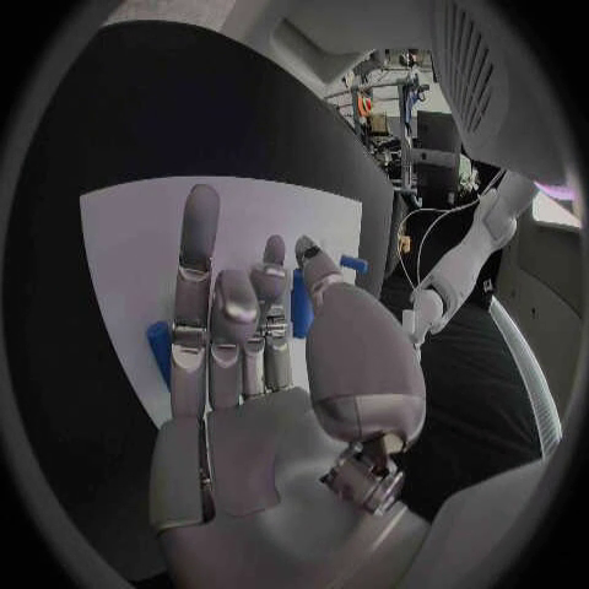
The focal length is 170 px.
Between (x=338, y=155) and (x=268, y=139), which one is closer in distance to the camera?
(x=268, y=139)

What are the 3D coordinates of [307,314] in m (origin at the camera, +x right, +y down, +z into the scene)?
(0.018, 0.017, 0.166)

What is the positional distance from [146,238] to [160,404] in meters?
0.102

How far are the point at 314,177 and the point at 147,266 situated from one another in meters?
0.188

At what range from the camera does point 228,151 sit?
10.4cm

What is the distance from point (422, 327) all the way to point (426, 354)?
1.281 metres

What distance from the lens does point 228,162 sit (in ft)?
0.349

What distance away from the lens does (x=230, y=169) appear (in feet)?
0.356

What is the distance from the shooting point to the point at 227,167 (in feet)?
0.350

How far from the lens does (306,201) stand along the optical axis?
0.179 meters

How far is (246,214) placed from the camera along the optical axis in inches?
5.04

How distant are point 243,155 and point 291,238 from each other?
0.272ft

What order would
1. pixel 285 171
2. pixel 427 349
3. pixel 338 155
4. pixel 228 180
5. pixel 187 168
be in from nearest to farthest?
pixel 187 168
pixel 228 180
pixel 285 171
pixel 338 155
pixel 427 349

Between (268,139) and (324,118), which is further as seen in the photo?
(324,118)

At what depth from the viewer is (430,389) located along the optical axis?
0.877 meters

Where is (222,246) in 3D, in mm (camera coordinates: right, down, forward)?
(-51, -29, 119)

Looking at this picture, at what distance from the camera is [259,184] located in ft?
0.429

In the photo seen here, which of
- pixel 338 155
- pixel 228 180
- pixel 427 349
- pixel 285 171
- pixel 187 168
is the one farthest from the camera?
pixel 427 349

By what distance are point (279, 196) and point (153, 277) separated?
4.73 inches

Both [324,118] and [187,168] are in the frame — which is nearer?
[187,168]

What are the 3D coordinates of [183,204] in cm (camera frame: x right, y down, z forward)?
(-7.0, -4.7, 9.0)

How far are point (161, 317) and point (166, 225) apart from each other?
0.163 feet

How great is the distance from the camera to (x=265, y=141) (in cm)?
12.4
